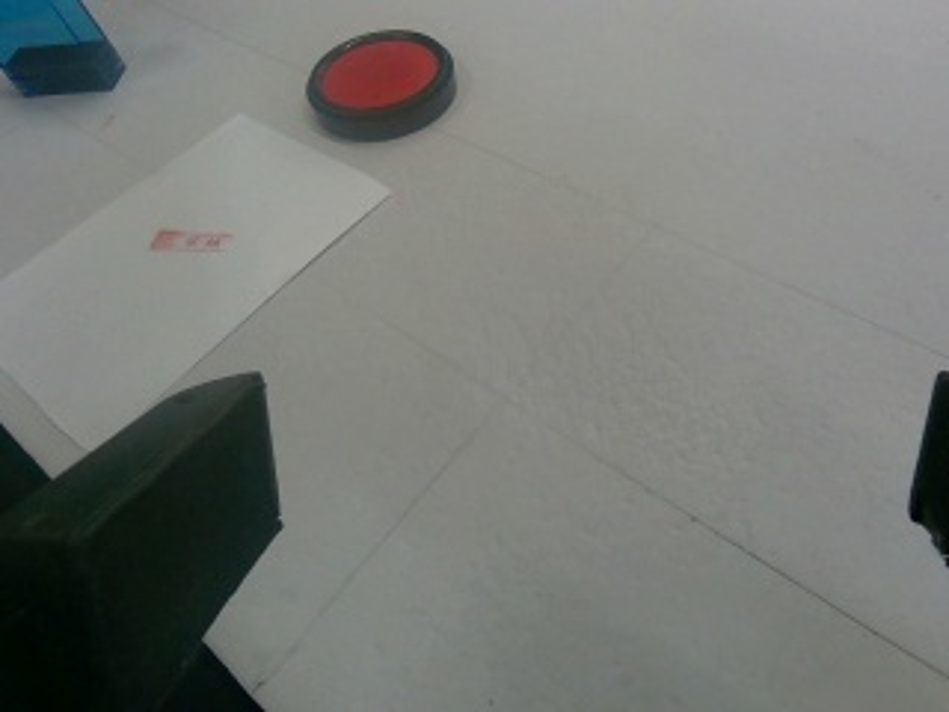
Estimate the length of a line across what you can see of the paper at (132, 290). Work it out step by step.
Physical size ≈ 14.5 cm
Edges: (23, 388), (298, 144)
Size in pixels = √((298 - 23)² + (388 - 144)²) = 368 px
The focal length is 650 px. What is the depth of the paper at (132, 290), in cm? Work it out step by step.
Distance from the camera = focal length × physical size / size in pixels = 650 × 14.5 / 368 = 25.6 cm
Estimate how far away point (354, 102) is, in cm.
28.7
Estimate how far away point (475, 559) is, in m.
0.182
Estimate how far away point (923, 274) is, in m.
0.222
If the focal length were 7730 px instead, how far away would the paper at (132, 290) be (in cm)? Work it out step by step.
Distance from the camera = focal length × physical size / size in pixels = 7730 × 14.5 / 368 = 304.6 cm
